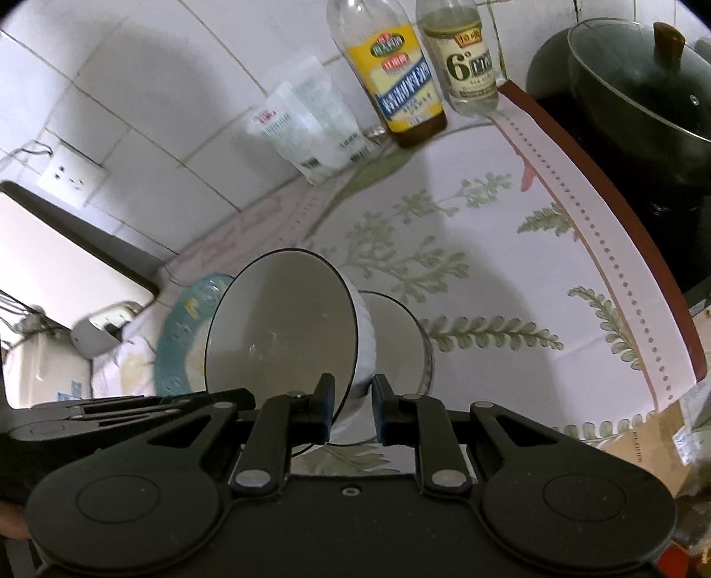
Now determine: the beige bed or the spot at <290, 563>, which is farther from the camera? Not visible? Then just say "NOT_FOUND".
NOT_FOUND
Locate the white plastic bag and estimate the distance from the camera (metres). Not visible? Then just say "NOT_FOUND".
<307, 129>, 0.35 m
